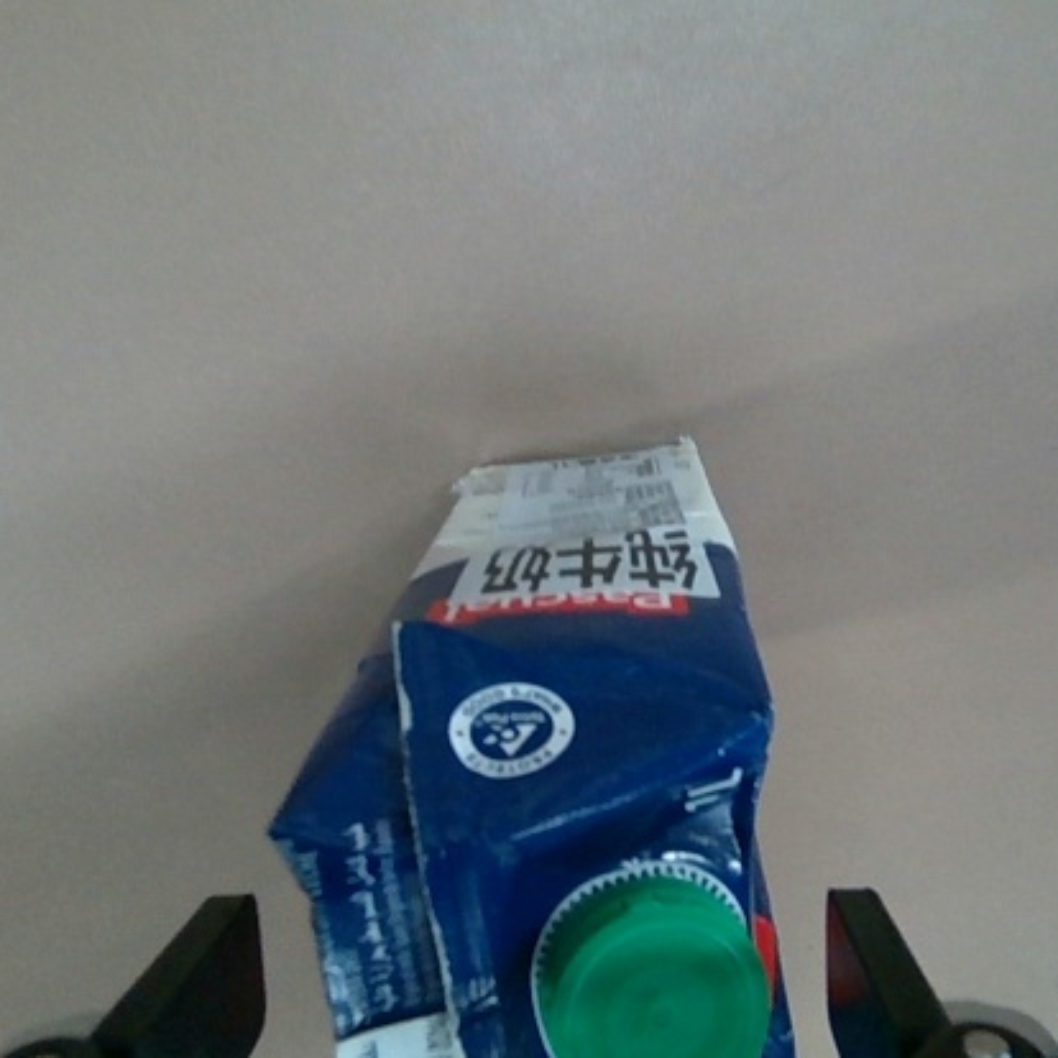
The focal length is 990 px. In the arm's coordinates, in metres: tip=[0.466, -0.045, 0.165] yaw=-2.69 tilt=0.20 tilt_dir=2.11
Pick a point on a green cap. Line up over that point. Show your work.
Green cap: pixel (650, 982)
Where the gripper would land: (543, 910)
Gap right in the picture ≈ 0.015 m
Gap up in the picture ≈ 0.014 m (measured parallel to the ground, though from here the point appears below the landing spot)
Picture right, in the arm's axes = (cos(yaw), sin(yaw)) = (cos(-2.69), sin(-2.69)) = (-0.900, -0.436)
Picture up, in the arm's axes = (-sin(yaw), cos(yaw)) = (0.436, -0.900)
Move = gap right × picture right + gap up × picture up = 0.015 × (-0.900, -0.436) + 0.014 × (0.436, -0.900) = (-0.007, -0.019) m
Goal = tip + move = (0.466, -0.045) + (-0.007, -0.019) = (0.459, -0.064) m
Distance to move = √((-0.007)² + (-0.019)²) = 0.02025 m
Lined up already (within 0.02 m)? 0.02025 ≥ 0.02, so no
